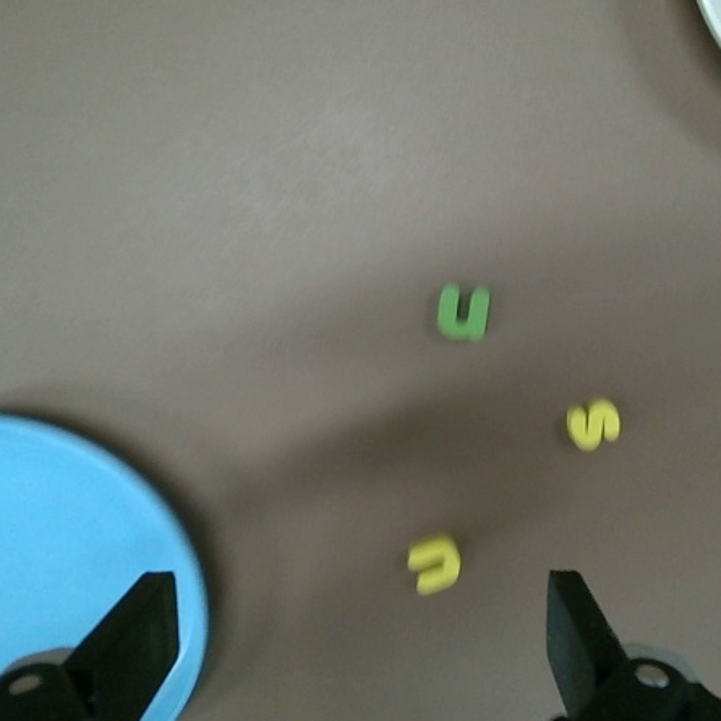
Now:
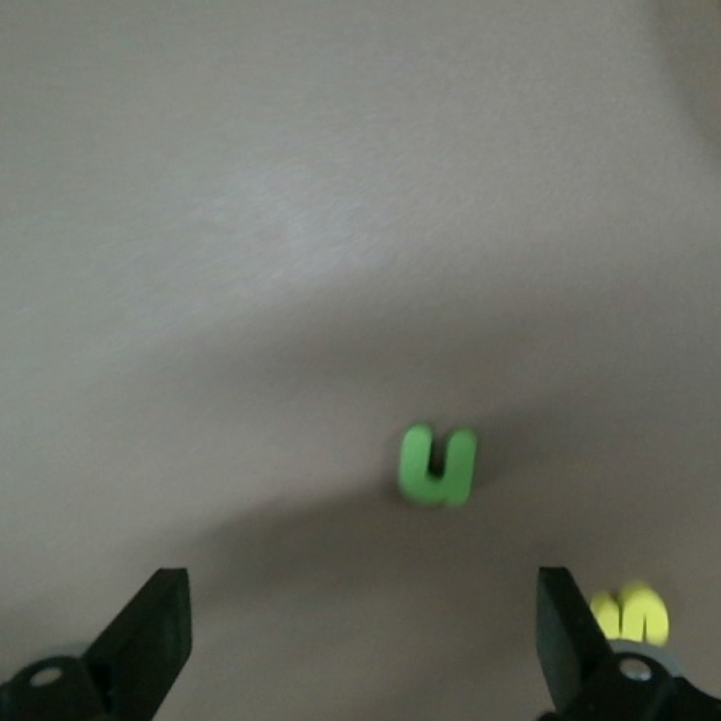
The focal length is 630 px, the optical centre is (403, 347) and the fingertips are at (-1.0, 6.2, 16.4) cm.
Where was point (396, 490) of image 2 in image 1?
[435, 329]
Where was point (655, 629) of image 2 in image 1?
[610, 428]
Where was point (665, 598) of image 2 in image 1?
[618, 409]
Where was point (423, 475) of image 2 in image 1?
[454, 320]
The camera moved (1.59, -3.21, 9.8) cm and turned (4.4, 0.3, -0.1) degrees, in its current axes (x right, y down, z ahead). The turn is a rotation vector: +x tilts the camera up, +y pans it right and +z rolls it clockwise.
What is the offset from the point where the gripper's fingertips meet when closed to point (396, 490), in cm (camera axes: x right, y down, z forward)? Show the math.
In image 1: (435, 329)
Lens distortion: small
Corrected for the turn = (435, 329) rotated by (-4.4, -0.3, 0.1) degrees = (432, 377)
Disparity in y = 377 − 490 = -113 px
Pixels from centre = 377 − 347 = 30 px
Depth = (focal length × move down − pixels from centre × move ahead) ÷ disparity = (630 × (-3.21) − 30 × 9.8) ÷ (-113) = (-2022.3 − 294) ÷ (-113) = -2316.3 ÷ (-113) = 20.5 cm
Right of the camera = (x − centre x) × depth ÷ focal length = (396 − 403) × 20.5 ÷ 630 = -0.2 cm
Down from the camera = (y − centre y) × depth ÷ focal length = (490 − 347) × 20.5 ÷ 630 = 4.7 cm
Offset = (right, down, depth) − fingertips = (-0.2, 4.7, 20.5) − (-1.0, 6.2, 16.4) = (0.8, -1.5, 4.1) cm
Between the fingers? no
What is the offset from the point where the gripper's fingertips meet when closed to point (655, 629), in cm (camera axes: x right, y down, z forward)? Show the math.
In image 1: (610, 428)
Lens distortion: small
Corrected for the turn = (610, 428) rotated by (-4.4, -0.3, 0.1) degrees = (609, 478)
Disparity in y = 478 − 629 = -151 px
Pixels from centre = 478 − 347 = 131 px
Depth = (focal length × move down − pixels from centre × move ahead) ÷ disparity = (630 × (-3.21) − 131 × 9.8) ÷ (-151) = (-2022.3 − 1283.8) ÷ (-151) = -3306.1 ÷ (-151) = 21.9 cm
Right of the camera = (x − centre x) × depth ÷ focal length = (655 − 403) × 21.9 ÷ 630 = 8.8 cm
Down from the camera = (y − centre y) × depth ÷ focal length = (629 − 347) × 21.9 ÷ 630 = 9.8 cm
Offset = (right, down, depth) − fingertips = (8.8, 9.8, 21.9) − (-1.0, 6.2, 16.4) = (9.8, 3.6, 5.5) cm
Between the fingers? no
